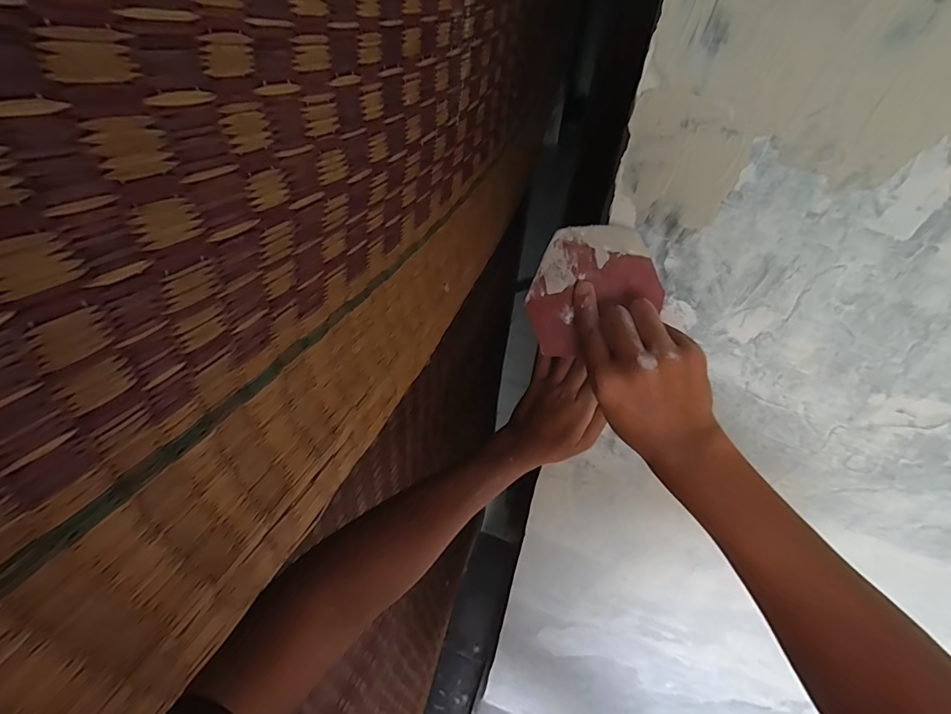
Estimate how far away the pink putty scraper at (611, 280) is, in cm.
34.9
